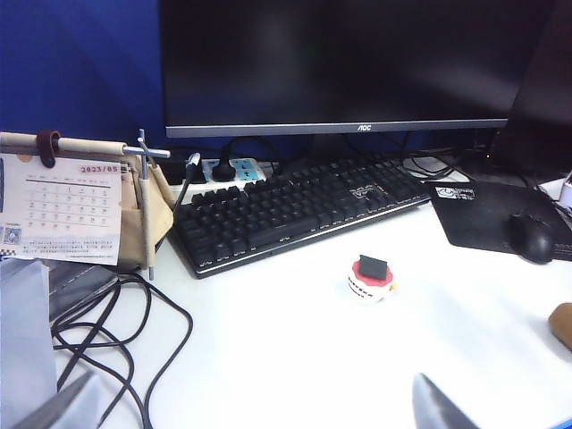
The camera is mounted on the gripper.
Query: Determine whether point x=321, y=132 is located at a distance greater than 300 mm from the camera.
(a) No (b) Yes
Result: b
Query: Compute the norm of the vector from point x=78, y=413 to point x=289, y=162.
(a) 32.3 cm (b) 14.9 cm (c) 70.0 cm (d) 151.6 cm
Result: c
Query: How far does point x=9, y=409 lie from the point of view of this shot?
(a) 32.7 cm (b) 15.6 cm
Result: a
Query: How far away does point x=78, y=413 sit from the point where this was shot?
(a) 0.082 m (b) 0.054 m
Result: a
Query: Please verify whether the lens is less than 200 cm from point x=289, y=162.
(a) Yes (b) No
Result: a
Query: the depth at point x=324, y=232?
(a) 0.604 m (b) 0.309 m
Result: a
